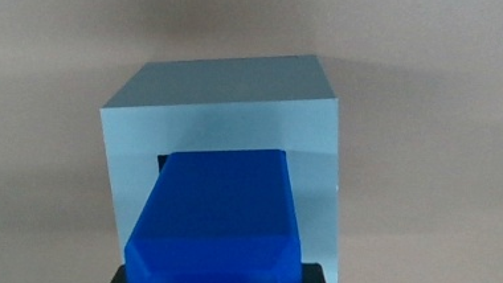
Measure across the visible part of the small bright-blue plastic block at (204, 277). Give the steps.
Actual size ≈ 4.6 cm
Opposite edges: (128, 280), (301, 275)
Size in pixels = √((301 - 128)² + (280 - 275)²) = 173 px
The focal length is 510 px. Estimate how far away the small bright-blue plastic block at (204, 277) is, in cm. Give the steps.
Depth = focal length × actual size / size in pixels = 510 × 4.6 / 173 = 13.6 cm
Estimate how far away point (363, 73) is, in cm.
26.7
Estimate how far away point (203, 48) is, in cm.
26.5
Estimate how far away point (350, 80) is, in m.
0.269
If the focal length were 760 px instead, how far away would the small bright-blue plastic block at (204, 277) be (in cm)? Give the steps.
Depth = focal length × actual size / size in pixels = 760 × 4.6 / 173 = 20.2 cm
